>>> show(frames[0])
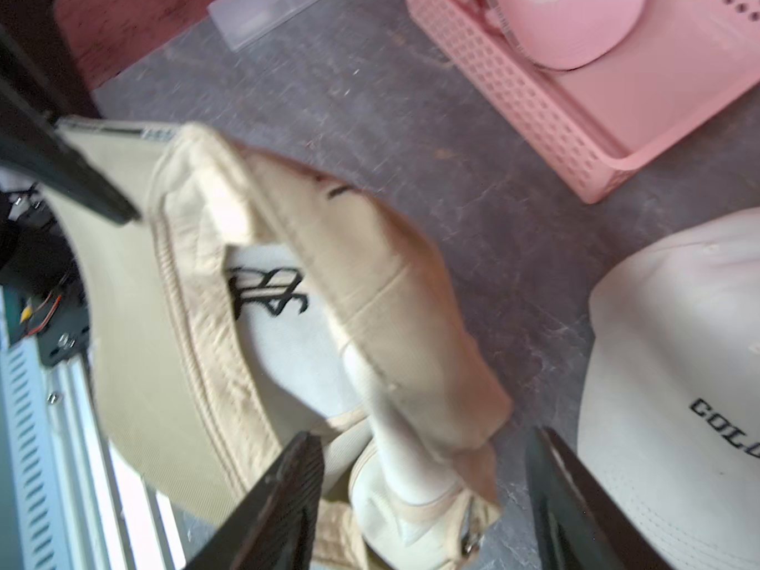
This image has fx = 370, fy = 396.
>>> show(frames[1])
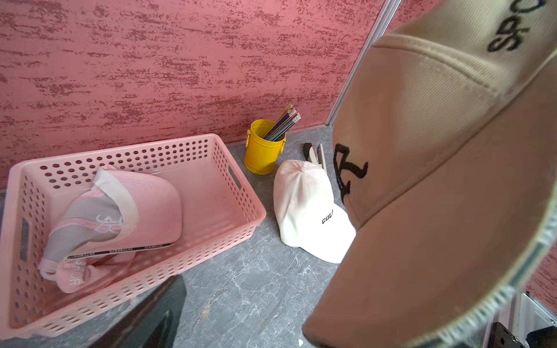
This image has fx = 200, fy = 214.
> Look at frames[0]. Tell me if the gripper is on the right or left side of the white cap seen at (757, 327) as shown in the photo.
Left
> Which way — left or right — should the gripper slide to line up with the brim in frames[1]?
Right
